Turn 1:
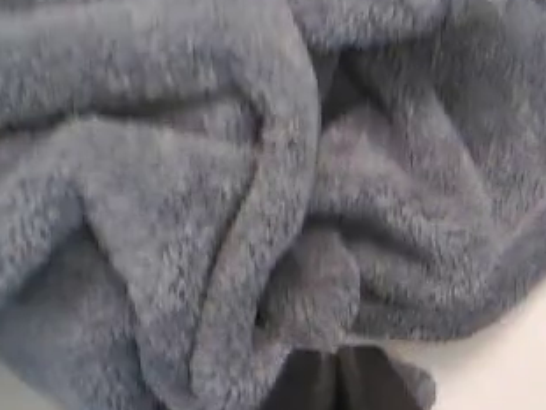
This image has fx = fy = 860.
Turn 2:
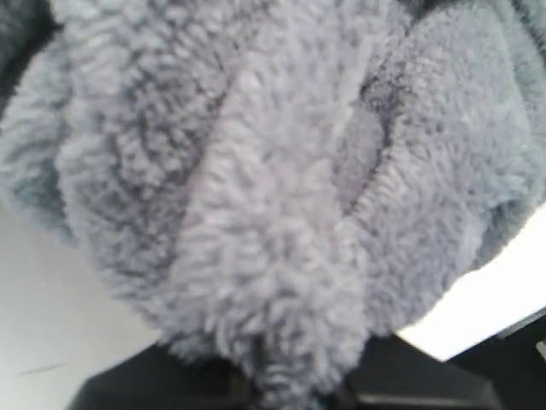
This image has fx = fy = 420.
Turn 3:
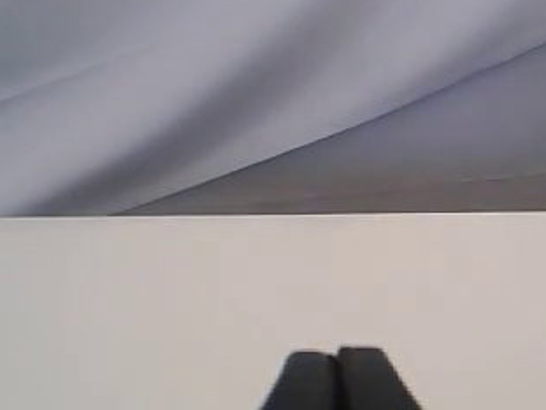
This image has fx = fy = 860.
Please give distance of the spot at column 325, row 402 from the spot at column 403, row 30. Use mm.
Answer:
954 mm
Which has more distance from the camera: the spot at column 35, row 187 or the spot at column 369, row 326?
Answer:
the spot at column 35, row 187
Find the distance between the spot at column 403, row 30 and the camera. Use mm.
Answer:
1013 mm
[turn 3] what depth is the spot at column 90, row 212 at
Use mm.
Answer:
1127 mm
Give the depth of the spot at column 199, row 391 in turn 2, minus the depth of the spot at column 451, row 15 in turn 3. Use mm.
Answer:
-950 mm
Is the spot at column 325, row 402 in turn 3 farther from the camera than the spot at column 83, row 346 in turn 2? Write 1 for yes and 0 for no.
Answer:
0
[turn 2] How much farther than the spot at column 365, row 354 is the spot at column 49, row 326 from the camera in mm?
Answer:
115 mm
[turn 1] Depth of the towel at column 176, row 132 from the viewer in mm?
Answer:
213 mm
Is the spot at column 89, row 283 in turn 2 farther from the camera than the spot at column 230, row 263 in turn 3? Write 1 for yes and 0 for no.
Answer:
0
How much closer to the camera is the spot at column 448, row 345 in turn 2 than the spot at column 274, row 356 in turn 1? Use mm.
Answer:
47 mm
